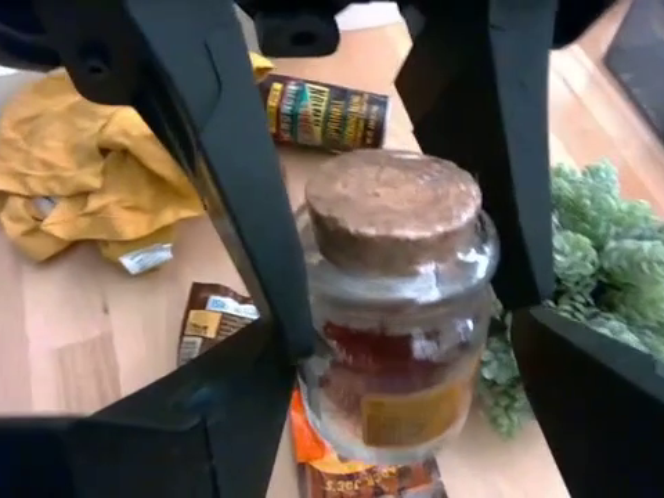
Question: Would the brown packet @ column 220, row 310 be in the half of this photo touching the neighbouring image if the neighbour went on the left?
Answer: Yes

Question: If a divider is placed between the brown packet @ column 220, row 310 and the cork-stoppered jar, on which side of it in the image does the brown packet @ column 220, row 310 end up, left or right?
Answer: Left

